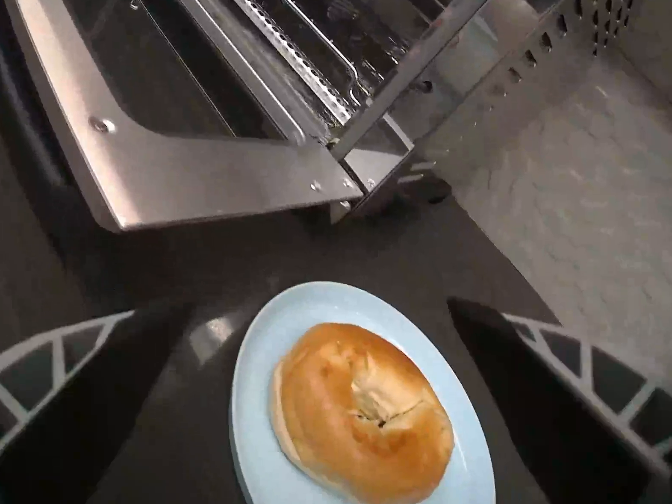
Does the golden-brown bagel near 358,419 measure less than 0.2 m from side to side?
yep
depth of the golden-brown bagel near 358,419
I'd estimate 0.19 m.
